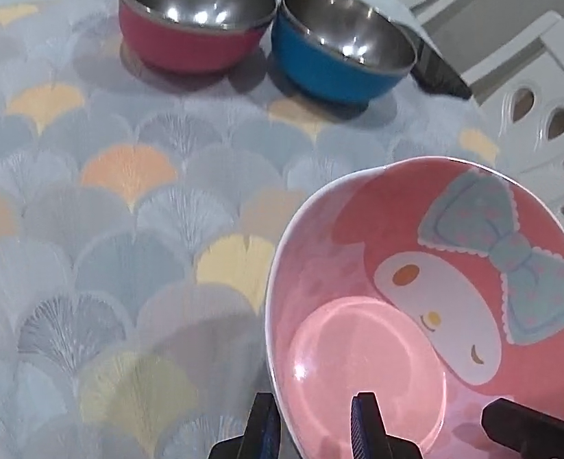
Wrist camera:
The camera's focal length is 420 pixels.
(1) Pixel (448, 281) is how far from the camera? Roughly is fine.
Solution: 7 inches
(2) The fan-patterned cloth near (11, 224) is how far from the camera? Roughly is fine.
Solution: 8 inches
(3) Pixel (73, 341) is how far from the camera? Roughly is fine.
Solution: 7 inches
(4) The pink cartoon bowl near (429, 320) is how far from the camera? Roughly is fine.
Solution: 7 inches
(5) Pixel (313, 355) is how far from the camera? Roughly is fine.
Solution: 6 inches
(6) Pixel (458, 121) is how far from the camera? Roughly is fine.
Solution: 16 inches
